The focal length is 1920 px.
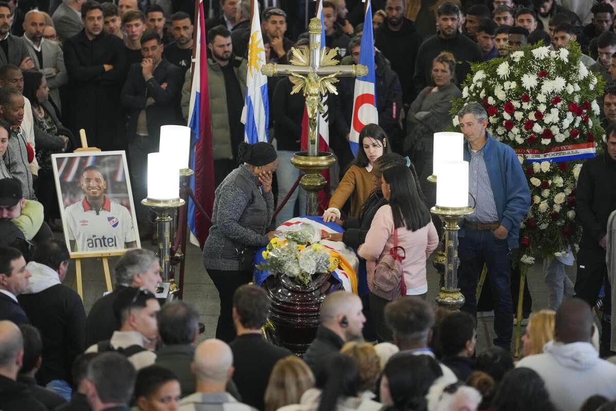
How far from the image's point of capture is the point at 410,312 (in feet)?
32.6

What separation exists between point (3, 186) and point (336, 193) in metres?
3.11

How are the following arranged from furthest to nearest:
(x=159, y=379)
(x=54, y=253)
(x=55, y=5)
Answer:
(x=55, y=5), (x=54, y=253), (x=159, y=379)

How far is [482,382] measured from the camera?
9.48m

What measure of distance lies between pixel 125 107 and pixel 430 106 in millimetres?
3618

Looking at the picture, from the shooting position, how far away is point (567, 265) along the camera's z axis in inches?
715

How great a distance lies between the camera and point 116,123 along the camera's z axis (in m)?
22.0

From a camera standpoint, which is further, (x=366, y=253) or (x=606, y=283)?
(x=606, y=283)

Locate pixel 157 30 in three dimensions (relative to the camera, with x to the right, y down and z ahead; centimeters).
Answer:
(-180, -209, 2298)

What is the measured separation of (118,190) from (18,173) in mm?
1286

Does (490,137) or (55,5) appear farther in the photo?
(55,5)

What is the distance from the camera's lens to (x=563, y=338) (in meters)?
9.76

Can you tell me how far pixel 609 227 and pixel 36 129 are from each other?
6.49m

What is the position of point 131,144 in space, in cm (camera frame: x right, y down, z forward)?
(-198, -69, 2166)

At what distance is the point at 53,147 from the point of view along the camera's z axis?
18.9 meters

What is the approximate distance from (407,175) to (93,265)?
7377 mm

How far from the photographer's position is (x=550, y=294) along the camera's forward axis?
16.8 metres

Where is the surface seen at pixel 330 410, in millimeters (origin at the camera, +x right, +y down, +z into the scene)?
(103, 922, 8656)

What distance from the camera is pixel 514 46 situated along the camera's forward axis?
20.7 metres

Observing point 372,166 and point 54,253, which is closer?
point 54,253

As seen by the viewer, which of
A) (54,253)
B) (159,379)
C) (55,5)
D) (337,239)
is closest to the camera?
(159,379)

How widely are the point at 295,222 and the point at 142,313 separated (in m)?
5.04

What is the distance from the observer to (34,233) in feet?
46.4
